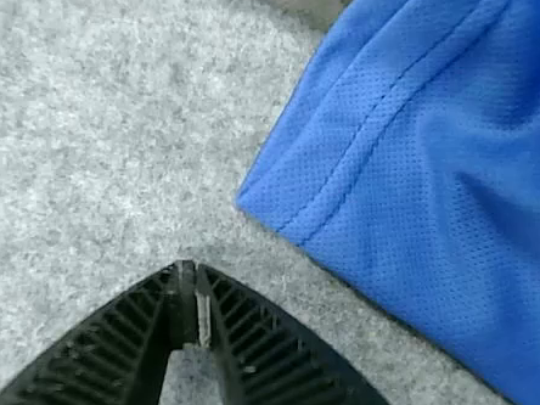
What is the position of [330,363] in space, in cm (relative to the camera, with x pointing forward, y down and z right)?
(9.7, 2.7, 1.0)

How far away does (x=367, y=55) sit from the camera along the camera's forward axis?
0.434 ft

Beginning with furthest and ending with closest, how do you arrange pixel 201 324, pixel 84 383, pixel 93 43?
pixel 93 43 > pixel 201 324 > pixel 84 383

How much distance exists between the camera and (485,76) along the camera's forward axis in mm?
133

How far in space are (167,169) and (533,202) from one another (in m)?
0.086

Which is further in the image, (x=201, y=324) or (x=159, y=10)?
(x=159, y=10)

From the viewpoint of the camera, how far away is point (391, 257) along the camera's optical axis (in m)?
0.134

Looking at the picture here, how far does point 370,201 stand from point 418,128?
0.066 feet

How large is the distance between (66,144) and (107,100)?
1.5 cm

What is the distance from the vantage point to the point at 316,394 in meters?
0.090

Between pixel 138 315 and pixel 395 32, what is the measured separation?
0.086 metres

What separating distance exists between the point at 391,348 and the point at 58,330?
0.265 feet

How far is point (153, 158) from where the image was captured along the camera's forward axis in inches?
5.36

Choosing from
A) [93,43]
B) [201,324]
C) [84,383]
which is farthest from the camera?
[93,43]

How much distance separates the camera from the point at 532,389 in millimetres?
137

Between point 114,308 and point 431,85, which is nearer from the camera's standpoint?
point 114,308

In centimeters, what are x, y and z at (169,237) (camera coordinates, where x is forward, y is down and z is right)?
(13.6, 0.9, -2.5)

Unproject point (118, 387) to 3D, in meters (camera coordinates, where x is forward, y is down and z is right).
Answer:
(0.089, 0.030, -0.025)

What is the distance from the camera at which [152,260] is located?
0.135 meters

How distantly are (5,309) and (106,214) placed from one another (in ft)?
0.111

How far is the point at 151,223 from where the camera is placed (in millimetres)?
135

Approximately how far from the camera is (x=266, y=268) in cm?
13.7
